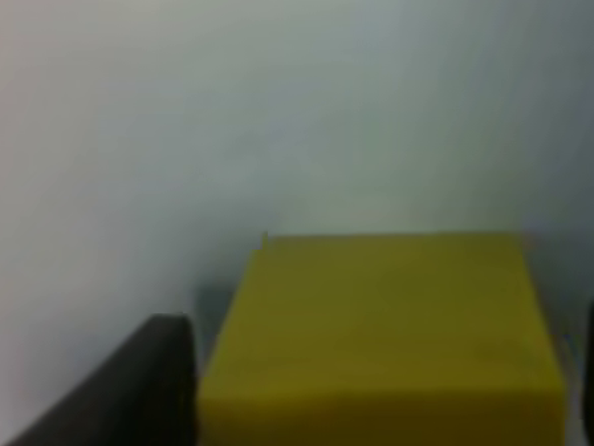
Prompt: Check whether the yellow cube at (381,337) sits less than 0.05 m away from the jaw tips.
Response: Yes

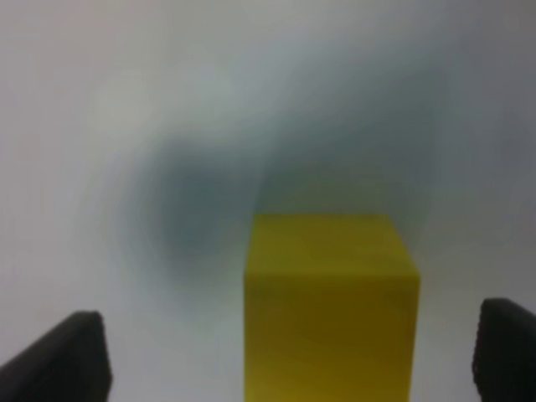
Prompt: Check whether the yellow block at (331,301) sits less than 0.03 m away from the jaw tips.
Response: Yes

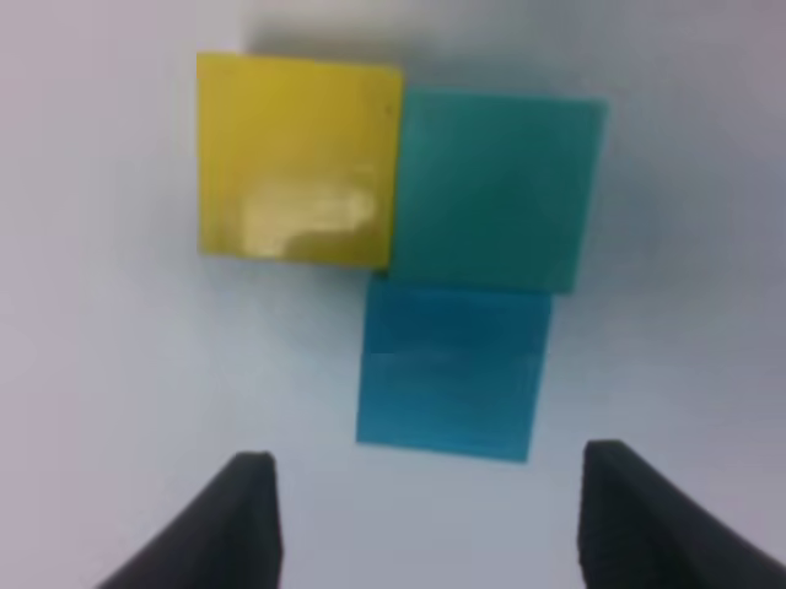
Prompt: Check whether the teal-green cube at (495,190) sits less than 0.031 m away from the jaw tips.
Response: No

